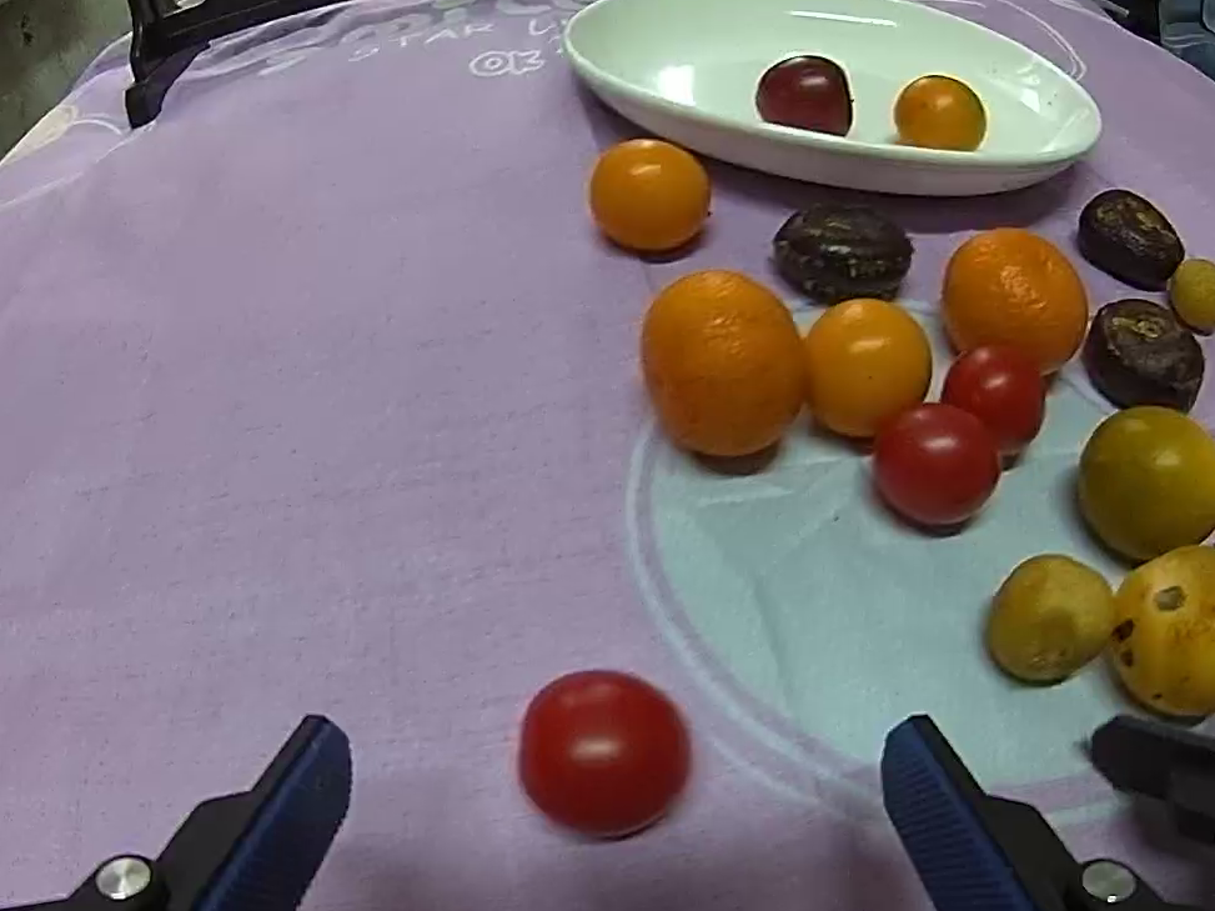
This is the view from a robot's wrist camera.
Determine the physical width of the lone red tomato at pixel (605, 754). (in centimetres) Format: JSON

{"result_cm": 3.0}

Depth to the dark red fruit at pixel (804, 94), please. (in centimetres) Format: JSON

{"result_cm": 25.2}

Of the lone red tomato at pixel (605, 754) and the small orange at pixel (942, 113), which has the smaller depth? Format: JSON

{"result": "lone red tomato"}

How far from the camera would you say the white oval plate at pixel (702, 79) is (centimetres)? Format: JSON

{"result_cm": 32.7}

